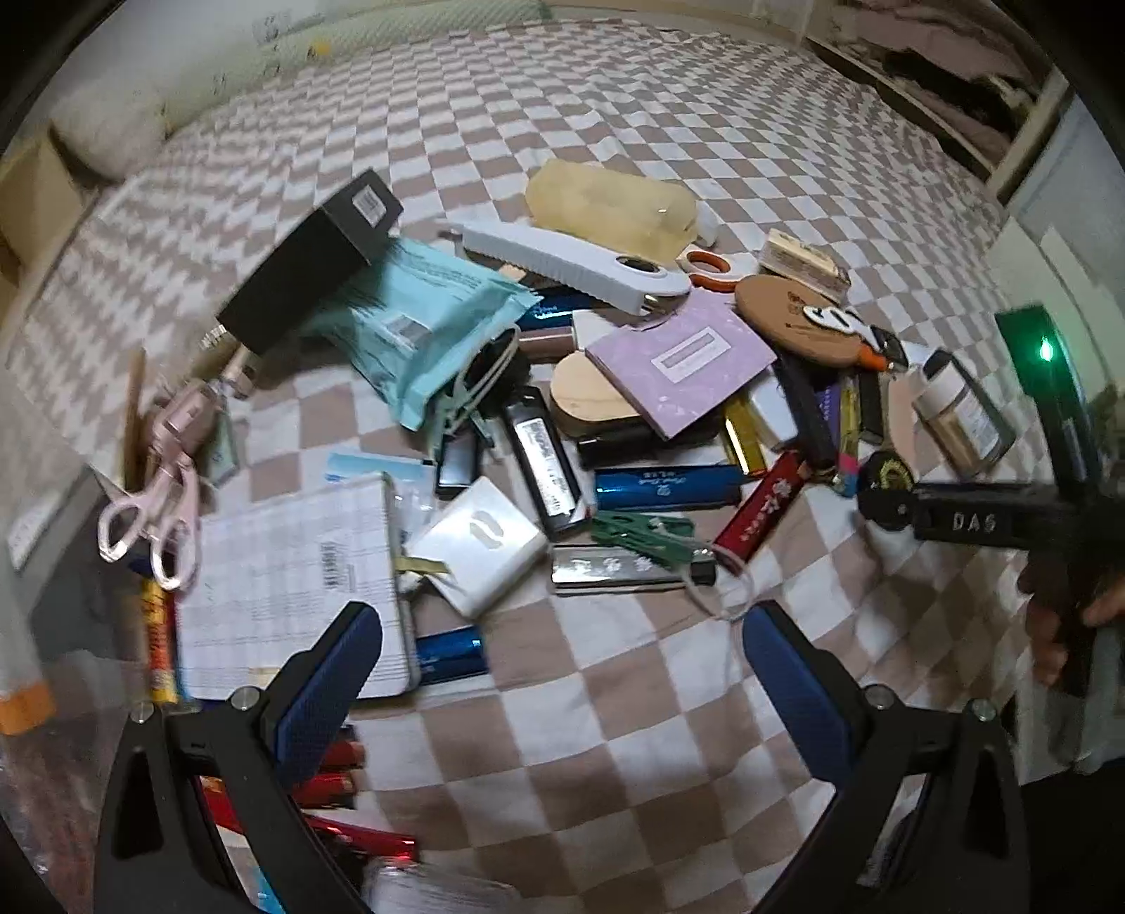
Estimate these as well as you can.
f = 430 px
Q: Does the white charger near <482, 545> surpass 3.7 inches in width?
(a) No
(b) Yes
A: (a) No
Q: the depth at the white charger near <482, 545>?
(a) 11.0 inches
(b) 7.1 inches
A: (b) 7.1 inches
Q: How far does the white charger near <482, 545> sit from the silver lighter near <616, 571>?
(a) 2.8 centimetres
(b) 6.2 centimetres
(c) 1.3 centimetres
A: (b) 6.2 centimetres
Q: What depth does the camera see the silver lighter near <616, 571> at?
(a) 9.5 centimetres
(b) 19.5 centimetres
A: (b) 19.5 centimetres
